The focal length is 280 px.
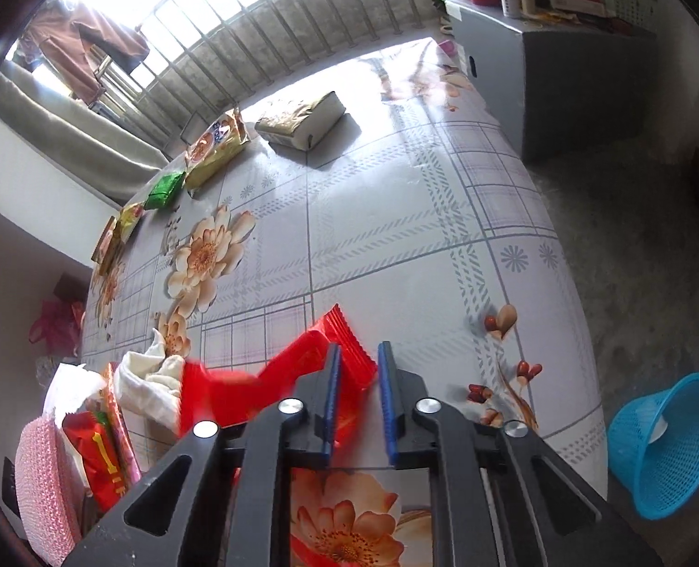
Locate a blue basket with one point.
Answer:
[669,446]

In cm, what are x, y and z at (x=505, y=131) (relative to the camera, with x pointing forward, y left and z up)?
(61.2, -42.4, 42.0)

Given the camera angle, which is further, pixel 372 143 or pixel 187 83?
pixel 187 83

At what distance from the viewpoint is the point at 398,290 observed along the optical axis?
14.2cm

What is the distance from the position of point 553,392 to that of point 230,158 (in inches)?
13.03

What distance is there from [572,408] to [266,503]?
0.406ft

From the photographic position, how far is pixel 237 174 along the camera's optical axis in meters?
0.249

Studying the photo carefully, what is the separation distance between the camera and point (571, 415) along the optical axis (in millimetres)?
86

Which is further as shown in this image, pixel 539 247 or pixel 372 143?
pixel 372 143

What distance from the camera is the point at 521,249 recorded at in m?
0.122

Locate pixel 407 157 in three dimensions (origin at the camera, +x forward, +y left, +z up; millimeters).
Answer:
(171, -38, 83)

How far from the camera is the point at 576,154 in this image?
1.825ft

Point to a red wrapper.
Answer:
(319, 363)

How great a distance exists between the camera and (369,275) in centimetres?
15.1

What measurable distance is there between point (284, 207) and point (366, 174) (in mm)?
64

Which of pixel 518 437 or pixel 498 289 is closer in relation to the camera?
pixel 518 437

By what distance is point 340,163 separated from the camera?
194 mm

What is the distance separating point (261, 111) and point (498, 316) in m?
0.333

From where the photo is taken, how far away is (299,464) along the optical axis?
6.5 centimetres
